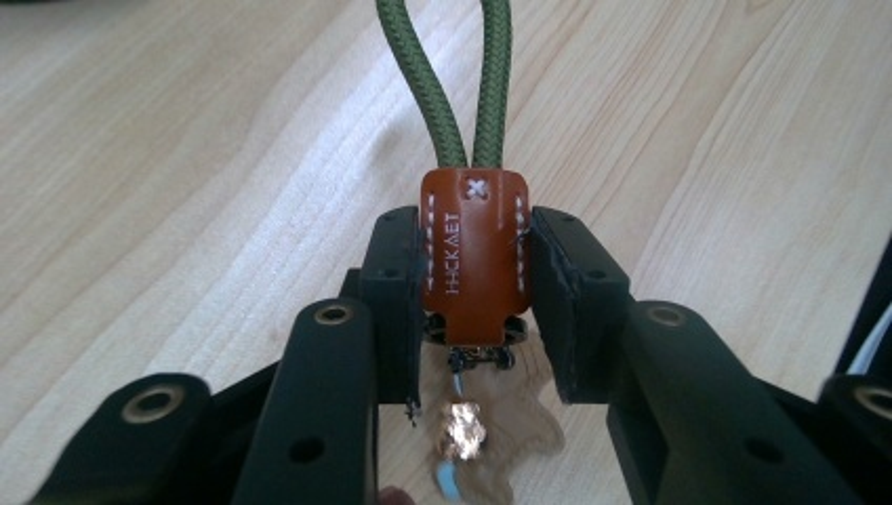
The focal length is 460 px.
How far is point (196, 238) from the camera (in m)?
0.144
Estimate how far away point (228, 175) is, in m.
0.149
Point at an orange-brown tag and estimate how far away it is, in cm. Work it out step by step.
Location: (474, 205)
Edge pixels: (475, 169), (475, 346)
Size in the image = 346 - 169 = 177 px
Real size ~ 3.8 cm
Distance = focal length * real size / size in the image = 460 * 3.8 / 177 = 9.9 cm
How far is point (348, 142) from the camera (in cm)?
15.8
